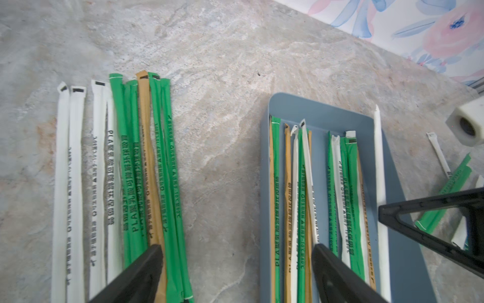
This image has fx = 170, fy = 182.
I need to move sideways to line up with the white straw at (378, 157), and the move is 15.6 cm to the right.
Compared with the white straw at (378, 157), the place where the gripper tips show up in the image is lower.
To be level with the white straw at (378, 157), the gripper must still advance 10.5 cm.
